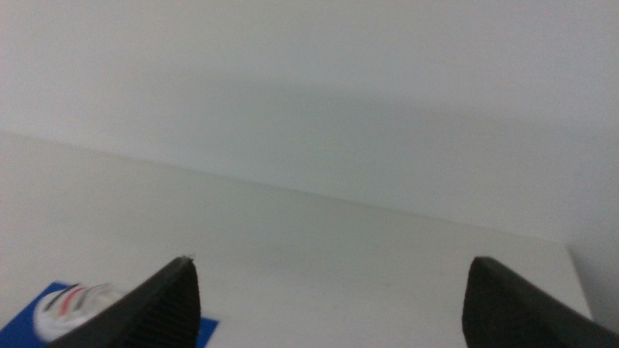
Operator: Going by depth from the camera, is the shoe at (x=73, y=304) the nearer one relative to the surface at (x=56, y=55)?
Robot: Yes
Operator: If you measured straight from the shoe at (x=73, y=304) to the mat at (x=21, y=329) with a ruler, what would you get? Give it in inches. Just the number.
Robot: 2.5
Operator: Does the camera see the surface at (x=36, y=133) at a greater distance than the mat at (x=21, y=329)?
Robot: Yes
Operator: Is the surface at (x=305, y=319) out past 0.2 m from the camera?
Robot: Yes
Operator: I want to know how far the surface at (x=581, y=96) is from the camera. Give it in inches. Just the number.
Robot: 21.3
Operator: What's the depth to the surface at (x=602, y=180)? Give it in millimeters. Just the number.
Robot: 575
